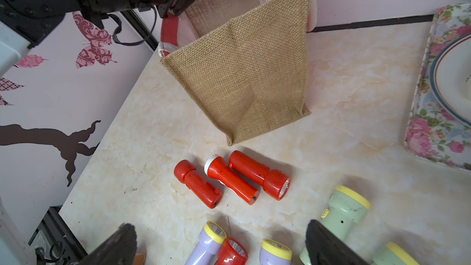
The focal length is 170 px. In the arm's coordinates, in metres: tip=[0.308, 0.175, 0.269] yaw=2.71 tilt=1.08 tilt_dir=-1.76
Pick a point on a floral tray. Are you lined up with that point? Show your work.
Floral tray: at (426, 123)
Where the gripper would land if it went straight down: (282, 244)
Gap right in the image: about 0.250 m
Gap up in the image: about 0.156 m
Image right, in the arm's axes = (cos(yaw), sin(yaw)) = (cos(2.71), sin(2.71)) = (-0.908, 0.418)
Image up, in the arm's axes = (-sin(yaw), cos(yaw)) = (-0.418, -0.908)
Move = gap right * image right + gap up * image up = 0.250 * (-0.908, 0.418) + 0.156 * (-0.418, -0.908) = (-0.292, -0.037) m
Goal = tip + move = (0.308, 0.175) + (-0.292, -0.037) = (0.016, 0.138) m
Distance to move = sqrt((-0.292)^2 + (-0.037)^2) = 0.294 m
Lined up (within 0.02 m)? 0.294 >= 0.02, so no
